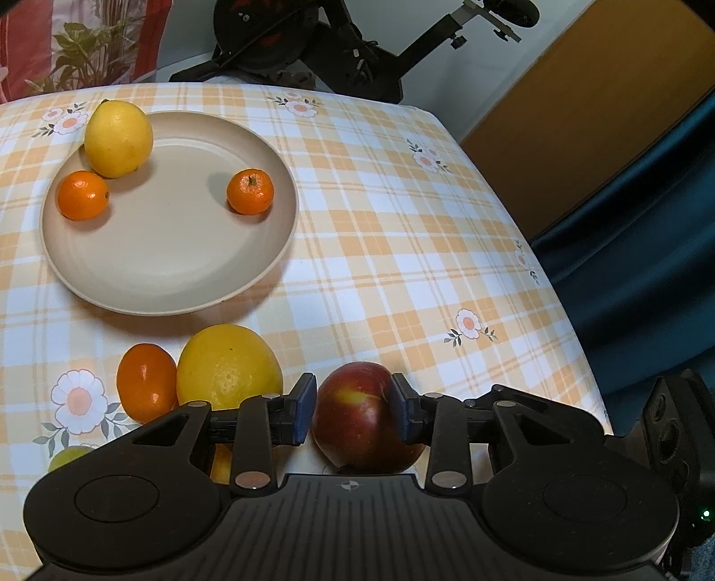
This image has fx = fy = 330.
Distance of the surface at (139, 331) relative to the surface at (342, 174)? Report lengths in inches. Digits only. 9.3
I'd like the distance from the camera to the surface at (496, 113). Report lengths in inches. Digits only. 24.3
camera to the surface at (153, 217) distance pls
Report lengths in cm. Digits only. 20.6
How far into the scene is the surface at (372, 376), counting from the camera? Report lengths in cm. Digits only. 16.0
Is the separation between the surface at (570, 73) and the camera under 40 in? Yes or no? Yes.
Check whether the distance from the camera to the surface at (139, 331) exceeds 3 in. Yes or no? Yes.
